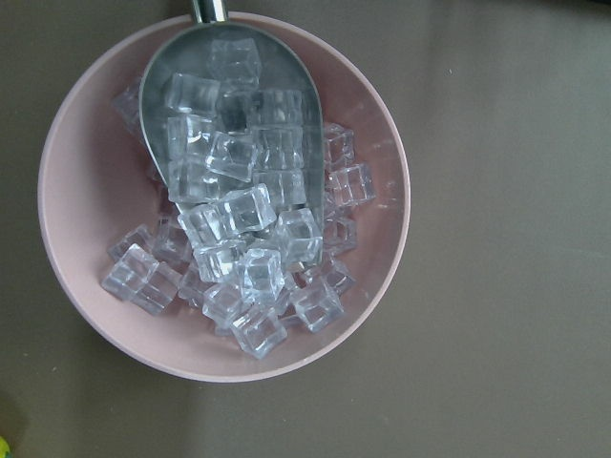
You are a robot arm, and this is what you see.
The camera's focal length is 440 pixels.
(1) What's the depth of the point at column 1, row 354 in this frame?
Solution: 32.6 cm
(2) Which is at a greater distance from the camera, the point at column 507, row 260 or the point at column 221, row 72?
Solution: the point at column 507, row 260
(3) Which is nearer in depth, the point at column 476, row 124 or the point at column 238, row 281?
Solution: the point at column 238, row 281
